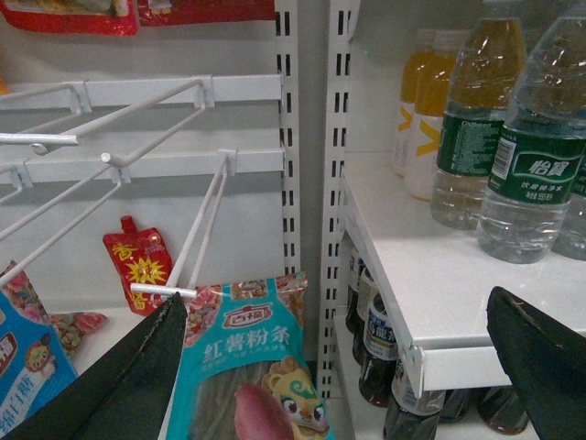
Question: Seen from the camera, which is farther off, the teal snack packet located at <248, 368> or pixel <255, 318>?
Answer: pixel <255, 318>

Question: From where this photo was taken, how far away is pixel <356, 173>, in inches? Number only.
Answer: 21.0

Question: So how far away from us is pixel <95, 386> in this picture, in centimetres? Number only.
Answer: 6.8

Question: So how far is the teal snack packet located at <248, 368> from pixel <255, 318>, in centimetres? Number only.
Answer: 9.3

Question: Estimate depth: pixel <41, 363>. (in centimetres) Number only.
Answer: 38.7

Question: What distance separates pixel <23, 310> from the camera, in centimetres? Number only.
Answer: 37.2

